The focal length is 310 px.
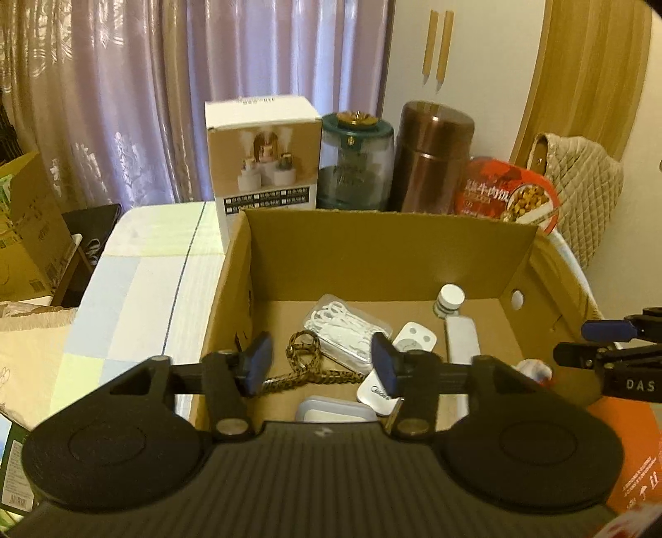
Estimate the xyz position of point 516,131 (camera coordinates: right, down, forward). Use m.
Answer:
(0.391, -0.265, 0.493)

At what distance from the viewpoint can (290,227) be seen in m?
0.283

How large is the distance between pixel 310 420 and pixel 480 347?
0.737 ft

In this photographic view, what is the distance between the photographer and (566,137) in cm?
45.9

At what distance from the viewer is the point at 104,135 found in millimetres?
1024

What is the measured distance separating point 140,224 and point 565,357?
57.2 cm

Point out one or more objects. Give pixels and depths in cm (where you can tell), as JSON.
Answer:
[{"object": "brown canister", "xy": [430, 161], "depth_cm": 39.3}, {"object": "leopard-print hair clip", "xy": [306, 363], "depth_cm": 29.8}, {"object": "floss-pick packet", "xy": [347, 326], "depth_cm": 30.6}, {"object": "green-lidded glass jar", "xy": [355, 165]}, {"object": "white product carton", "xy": [265, 165], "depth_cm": 33.7}, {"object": "orange book", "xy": [633, 455]}]

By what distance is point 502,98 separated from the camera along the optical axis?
50.9cm

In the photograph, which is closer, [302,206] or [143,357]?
[143,357]

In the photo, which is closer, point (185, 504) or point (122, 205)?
point (185, 504)

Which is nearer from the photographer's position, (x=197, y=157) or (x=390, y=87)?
(x=390, y=87)

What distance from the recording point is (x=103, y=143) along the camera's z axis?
3.426 ft

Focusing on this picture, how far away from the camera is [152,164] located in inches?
46.45

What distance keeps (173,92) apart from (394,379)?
123.9 cm

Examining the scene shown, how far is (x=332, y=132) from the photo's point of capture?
0.359m

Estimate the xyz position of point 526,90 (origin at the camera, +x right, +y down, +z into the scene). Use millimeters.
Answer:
(397, -337, 436)

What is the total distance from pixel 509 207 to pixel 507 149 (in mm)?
182

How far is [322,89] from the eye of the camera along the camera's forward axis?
1.089 meters
